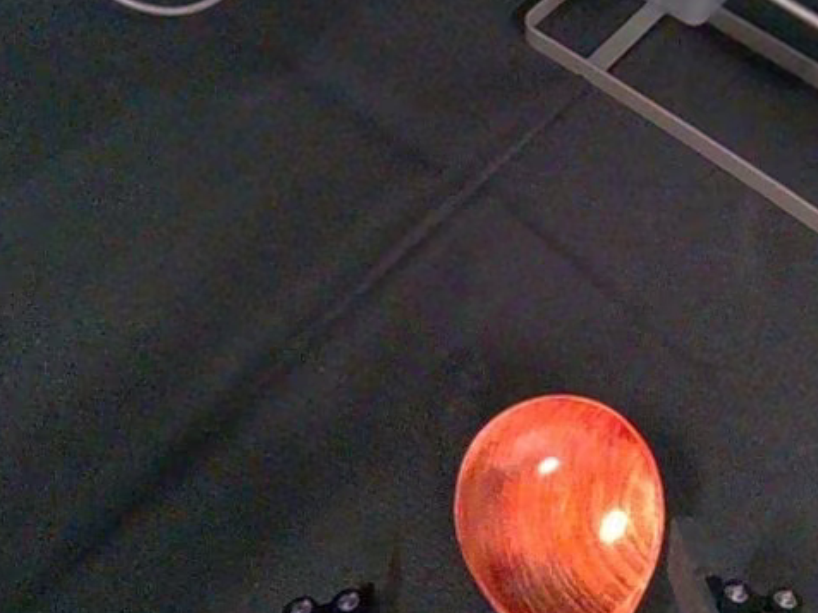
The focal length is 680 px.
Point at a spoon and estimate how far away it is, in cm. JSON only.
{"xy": [559, 517], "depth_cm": 19.7}
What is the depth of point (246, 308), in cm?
25.2
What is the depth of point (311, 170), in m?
0.274
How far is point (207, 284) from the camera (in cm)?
25.6
